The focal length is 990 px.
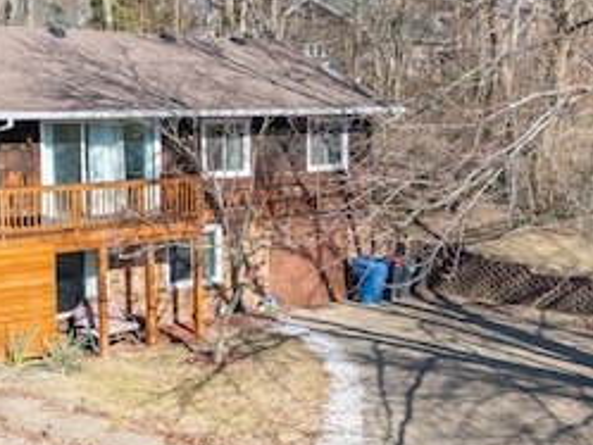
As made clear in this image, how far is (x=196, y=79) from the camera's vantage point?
20.0 meters

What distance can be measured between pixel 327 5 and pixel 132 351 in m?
25.7

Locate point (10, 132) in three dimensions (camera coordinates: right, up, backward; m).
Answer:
(-4.84, 1.53, -16.53)

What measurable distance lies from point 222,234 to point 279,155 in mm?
2327

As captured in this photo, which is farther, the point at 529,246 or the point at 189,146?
the point at 529,246

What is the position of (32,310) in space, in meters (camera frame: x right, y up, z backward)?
(-4.30, -1.43, -15.80)

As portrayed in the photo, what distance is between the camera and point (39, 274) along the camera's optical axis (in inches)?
624

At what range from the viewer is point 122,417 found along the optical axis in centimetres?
1313

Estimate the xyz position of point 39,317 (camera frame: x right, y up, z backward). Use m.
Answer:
(-4.20, -1.56, -15.87)

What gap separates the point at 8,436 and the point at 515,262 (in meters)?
12.6

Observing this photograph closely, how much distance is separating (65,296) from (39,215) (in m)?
2.24

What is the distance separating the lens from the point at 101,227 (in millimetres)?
16608

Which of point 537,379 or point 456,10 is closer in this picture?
point 537,379

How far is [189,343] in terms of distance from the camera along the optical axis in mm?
17475

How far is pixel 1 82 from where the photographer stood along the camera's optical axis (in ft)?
54.8

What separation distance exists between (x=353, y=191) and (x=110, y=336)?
643 cm

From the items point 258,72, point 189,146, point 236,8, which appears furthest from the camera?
point 236,8

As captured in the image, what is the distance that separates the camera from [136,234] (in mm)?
17113

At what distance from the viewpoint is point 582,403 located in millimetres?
14116

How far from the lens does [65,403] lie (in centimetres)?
1350

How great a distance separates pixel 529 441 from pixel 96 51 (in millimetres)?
11959

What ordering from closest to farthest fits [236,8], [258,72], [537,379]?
1. [537,379]
2. [258,72]
3. [236,8]

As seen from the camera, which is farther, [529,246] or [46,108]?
[529,246]
